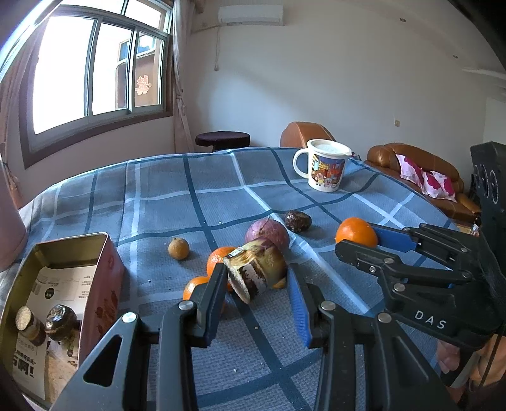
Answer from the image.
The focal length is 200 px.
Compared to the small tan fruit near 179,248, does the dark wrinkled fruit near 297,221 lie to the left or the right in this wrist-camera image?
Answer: right
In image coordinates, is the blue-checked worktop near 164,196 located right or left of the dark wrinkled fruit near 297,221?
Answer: left
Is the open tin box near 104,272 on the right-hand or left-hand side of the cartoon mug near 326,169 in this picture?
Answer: left
